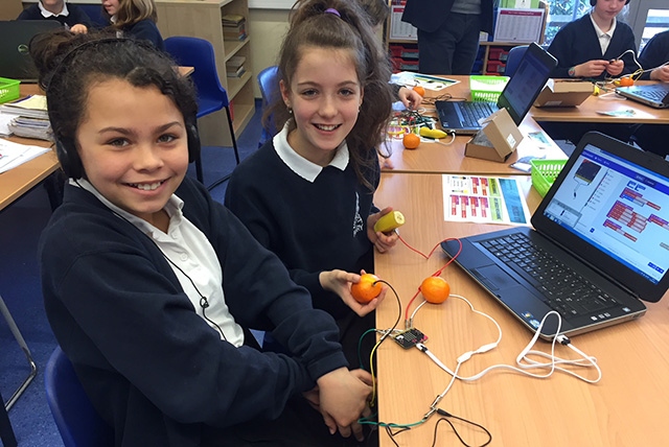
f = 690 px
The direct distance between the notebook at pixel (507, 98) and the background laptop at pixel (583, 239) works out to 78.0 cm.
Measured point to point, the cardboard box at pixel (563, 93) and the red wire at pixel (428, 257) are 95.3 cm apart.
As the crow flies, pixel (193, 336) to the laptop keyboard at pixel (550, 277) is 52.3 cm.
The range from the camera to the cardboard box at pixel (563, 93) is 185.5 cm.
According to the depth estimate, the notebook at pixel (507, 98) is 175.4 cm from the camera.
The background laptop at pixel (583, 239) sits 105.5 cm from the camera.
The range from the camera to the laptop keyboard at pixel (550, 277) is 102.6 cm.
